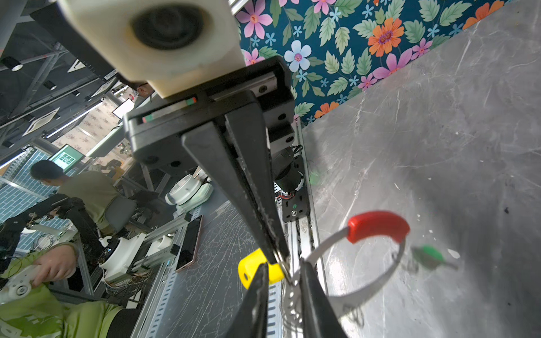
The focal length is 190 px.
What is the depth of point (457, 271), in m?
0.245
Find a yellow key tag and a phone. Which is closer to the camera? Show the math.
Yellow key tag: at (245, 265), depth ~ 11.9 cm
Phone: at (188, 249), depth ~ 59.3 cm
Compare the depths: 11.9 < 59.3
Answer: yellow key tag
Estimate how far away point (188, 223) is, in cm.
69.3
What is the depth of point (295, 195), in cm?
48.4
